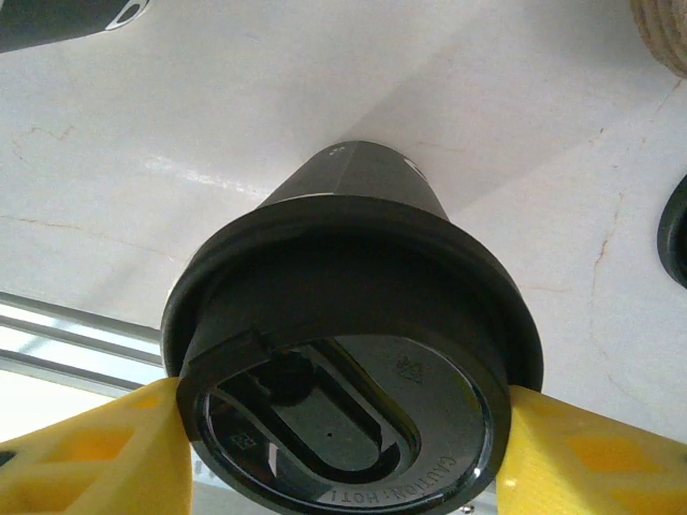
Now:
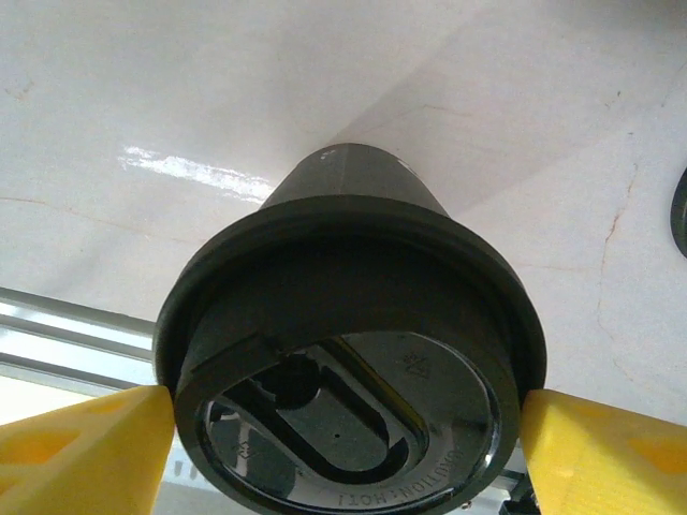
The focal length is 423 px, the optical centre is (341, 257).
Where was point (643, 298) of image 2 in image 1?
[633, 317]
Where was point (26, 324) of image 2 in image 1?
[63, 334]
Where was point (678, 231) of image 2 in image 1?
[665, 252]
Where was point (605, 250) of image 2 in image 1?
[595, 272]
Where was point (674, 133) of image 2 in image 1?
[656, 166]
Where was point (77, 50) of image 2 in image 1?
[113, 97]
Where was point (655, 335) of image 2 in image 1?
[646, 351]
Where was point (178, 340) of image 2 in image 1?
on the gripper
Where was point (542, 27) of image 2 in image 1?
[529, 73]
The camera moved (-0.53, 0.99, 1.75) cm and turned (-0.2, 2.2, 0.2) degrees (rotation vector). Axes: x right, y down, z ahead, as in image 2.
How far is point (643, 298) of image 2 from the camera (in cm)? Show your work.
Match in image 1: (633, 317)
Lens distortion: small
Without the rotation = (633, 317) rotated by (0.2, -2.2, -0.2) degrees = (610, 313)
Parallax in x = 610 - 643 = -33 px
Pixels from centre = 610 - 341 = 269 px
Depth = (focal length * move right - pixels from centre * move ahead) / parallax = (423 * (-0.53) - 269 * 1.75) / (-33) = (-224.19 - 470.75) / (-33) = -694.94 / (-33) = 21.1 cm
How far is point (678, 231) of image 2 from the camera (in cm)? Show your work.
Match in image 1: (665, 252)
Lens distortion: small
Without the rotation = (665, 252) rotated by (0.2, -2.2, -0.2) degrees = (640, 250)
Parallax in x = 640 - 678 = -38 px
Pixels from centre = 640 - 341 = 299 px
Depth = (focal length * move right - pixels from centre * move ahead) / parallax = (423 * (-0.53) - 299 * 1.75) / (-38) = (-224.19 - 523.25) / (-38) = -747.44 / (-38) = 19.7 cm
